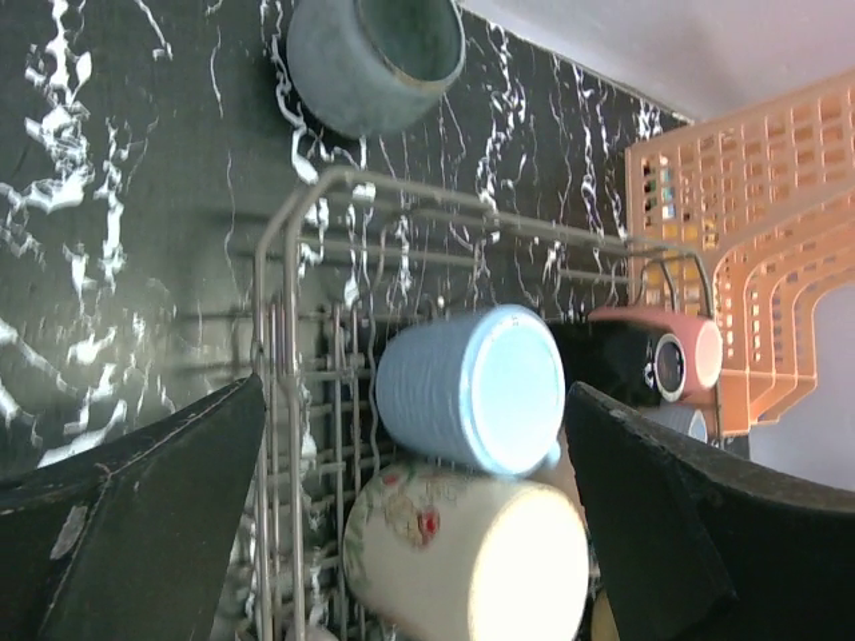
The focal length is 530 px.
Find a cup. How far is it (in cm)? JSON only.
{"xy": [461, 557], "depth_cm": 25.2}
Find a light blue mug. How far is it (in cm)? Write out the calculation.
Position in the image: (470, 390)
Opposite edges: (470, 314), (470, 465)
Size in the image = 465 - 314 = 151 px
True size: about 8.6 cm
Distance from the camera = focal length * true size / size in the image = 530 * 8.6 / 151 = 30.2 cm
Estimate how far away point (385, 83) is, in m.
0.28
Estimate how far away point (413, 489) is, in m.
0.31
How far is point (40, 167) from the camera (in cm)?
25.0
